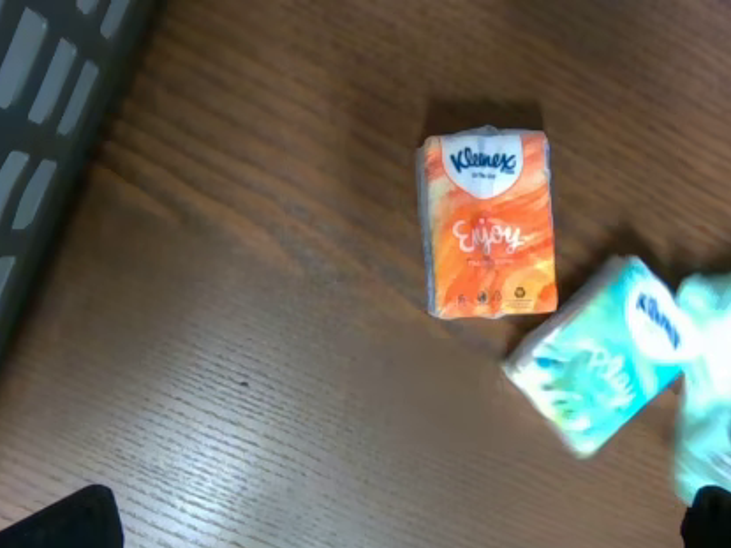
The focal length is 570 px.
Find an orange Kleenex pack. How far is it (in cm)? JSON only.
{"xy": [481, 166], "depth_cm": 22.9}
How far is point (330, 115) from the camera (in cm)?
24.9
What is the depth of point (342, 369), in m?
0.261
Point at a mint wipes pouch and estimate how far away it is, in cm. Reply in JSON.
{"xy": [590, 367], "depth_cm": 23.9}
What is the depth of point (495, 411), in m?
0.269
